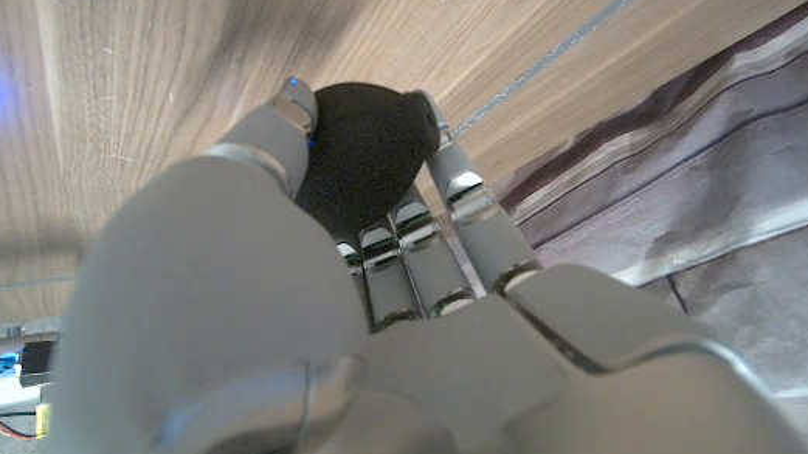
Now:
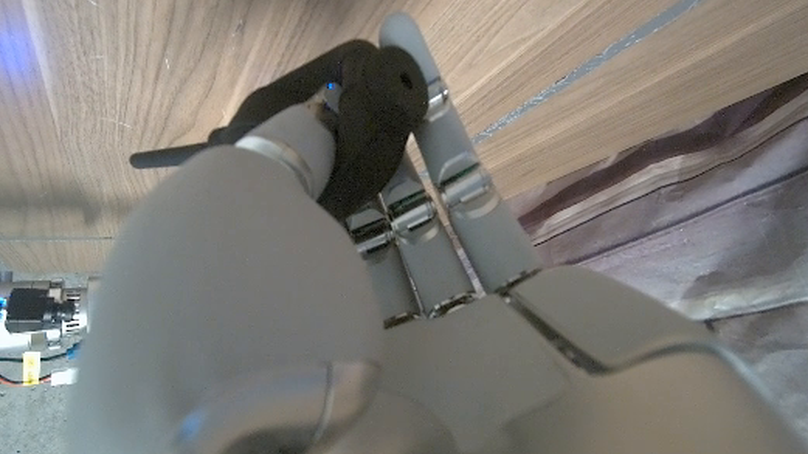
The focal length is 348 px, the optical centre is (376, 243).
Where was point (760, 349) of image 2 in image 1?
[714, 293]
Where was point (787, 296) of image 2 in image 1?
[729, 244]
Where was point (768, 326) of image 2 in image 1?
[718, 272]
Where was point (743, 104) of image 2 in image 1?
[674, 82]
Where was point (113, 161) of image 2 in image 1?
[112, 196]
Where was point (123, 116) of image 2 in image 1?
[125, 151]
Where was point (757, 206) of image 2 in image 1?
[696, 170]
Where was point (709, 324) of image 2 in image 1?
[670, 279]
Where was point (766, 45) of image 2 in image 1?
[685, 32]
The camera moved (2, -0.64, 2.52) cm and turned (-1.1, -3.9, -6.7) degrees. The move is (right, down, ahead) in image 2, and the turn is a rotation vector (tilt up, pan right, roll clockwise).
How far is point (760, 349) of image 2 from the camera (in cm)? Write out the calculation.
Same point in image 1: (714, 293)
Lens distortion: small, but non-square pixels can throw off triangulation
Estimated depth ~ 36.6 cm
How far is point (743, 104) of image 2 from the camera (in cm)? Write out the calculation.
Same point in image 1: (674, 82)
Lens distortion: small, but non-square pixels can throw off triangulation
Estimated depth ~ 40.5 cm
